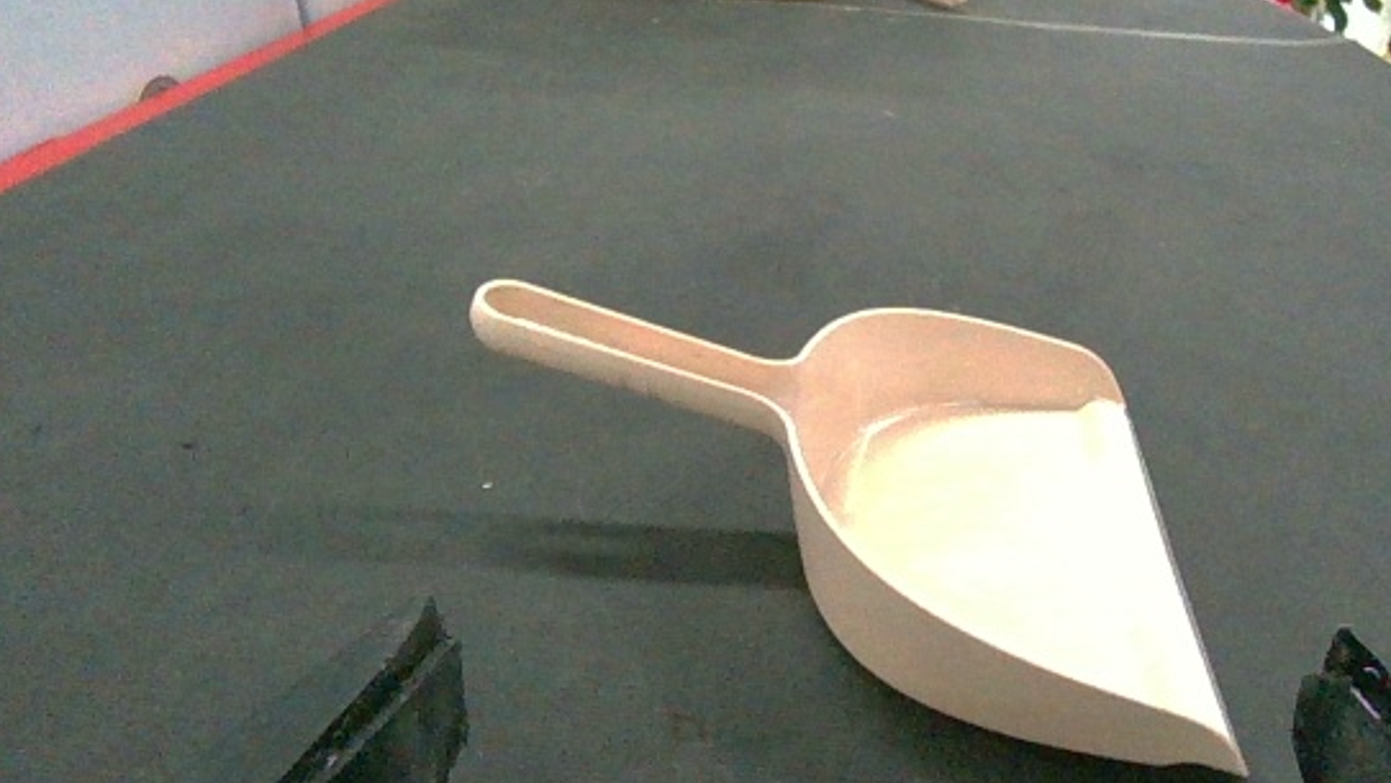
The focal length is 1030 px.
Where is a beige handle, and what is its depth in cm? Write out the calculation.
Position in the image: (532, 322)
Opposite edges: (474, 305), (775, 398)
Apparent span = √((775 - 474)² + (398 - 305)²) = 315 px
True span ≈ 11.9 cm
Depth = focal length · true span / apparent span = 1030 · 11.9 / 315 = 38.9 cm
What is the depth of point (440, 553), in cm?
40.8
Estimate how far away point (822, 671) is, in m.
0.366
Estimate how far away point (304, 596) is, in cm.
38.3
